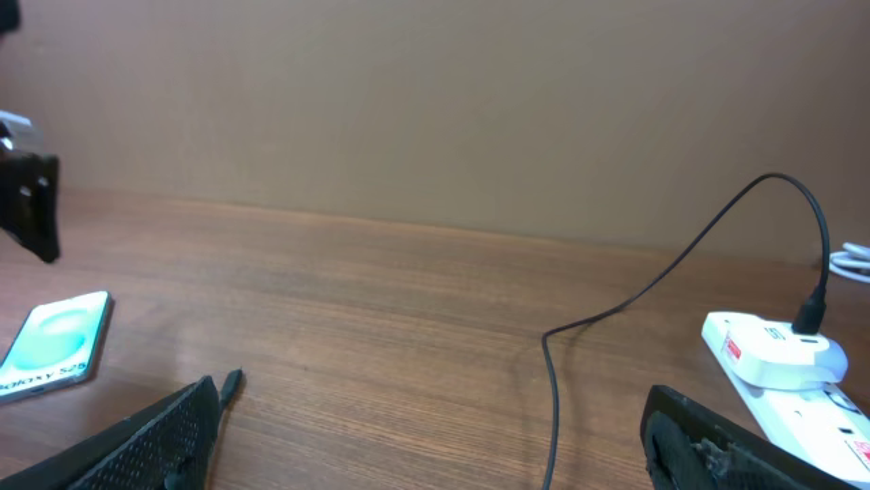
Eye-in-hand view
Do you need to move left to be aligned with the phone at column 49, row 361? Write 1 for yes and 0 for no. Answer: 1
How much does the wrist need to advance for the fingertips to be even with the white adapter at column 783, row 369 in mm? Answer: approximately 171mm
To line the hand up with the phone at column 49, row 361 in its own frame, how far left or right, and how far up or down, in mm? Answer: 327mm left, 175mm down
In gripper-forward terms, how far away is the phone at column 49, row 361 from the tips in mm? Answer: approximately 224mm
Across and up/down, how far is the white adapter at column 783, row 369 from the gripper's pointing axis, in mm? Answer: 246mm right, 136mm down
